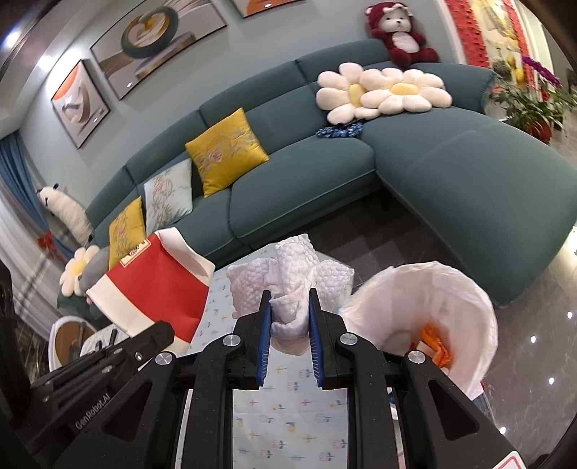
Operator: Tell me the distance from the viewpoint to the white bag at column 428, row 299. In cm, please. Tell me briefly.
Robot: Looks like 35.6 centimetres.
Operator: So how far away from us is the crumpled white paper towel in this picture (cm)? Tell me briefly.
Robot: 11.3 centimetres.
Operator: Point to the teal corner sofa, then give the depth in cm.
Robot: column 324, row 173, 88.2 centimetres
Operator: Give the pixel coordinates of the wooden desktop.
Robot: I can't see the wooden desktop here.
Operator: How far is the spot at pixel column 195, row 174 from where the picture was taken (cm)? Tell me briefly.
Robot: Depth: 125.7 centimetres.
